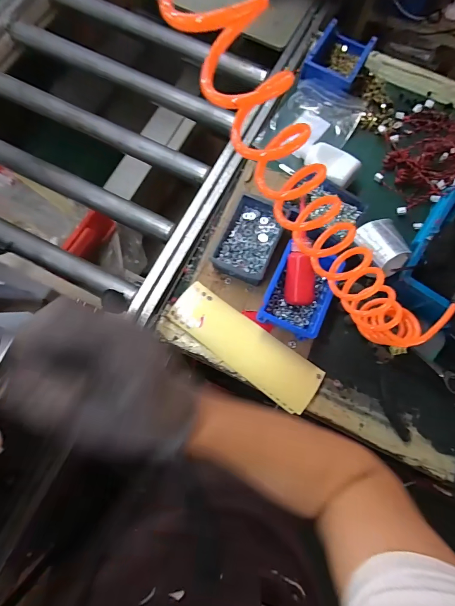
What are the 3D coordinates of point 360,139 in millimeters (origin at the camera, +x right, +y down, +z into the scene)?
(274, -337, 667)

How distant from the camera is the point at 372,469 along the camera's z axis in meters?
0.290

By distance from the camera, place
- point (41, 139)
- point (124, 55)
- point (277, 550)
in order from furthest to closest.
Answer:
1. point (41, 139)
2. point (124, 55)
3. point (277, 550)

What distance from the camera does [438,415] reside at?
527 millimetres

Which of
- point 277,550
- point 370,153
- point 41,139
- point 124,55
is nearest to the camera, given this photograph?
point 277,550

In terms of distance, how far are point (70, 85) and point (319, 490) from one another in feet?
5.217

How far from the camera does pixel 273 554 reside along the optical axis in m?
0.397

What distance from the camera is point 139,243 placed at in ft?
3.039

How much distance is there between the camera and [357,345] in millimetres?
552

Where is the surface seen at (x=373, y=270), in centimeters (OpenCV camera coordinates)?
(18.8, -4.2, 41.7)

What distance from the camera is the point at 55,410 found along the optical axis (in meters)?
0.177

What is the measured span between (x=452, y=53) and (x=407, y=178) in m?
1.258

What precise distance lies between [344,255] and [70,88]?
1.404 metres

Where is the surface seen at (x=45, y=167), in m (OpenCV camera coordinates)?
(-0.377, -0.281, 0.671)

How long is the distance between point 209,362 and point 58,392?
0.370 metres

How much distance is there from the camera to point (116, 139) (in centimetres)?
69.0

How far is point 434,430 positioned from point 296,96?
2.210 feet

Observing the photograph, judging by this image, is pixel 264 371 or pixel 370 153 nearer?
pixel 264 371

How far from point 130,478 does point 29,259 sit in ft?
1.429

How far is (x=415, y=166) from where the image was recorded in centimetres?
61.0

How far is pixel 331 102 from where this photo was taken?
651 mm

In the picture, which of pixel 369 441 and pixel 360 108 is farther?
pixel 360 108

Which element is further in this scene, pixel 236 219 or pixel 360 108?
pixel 360 108
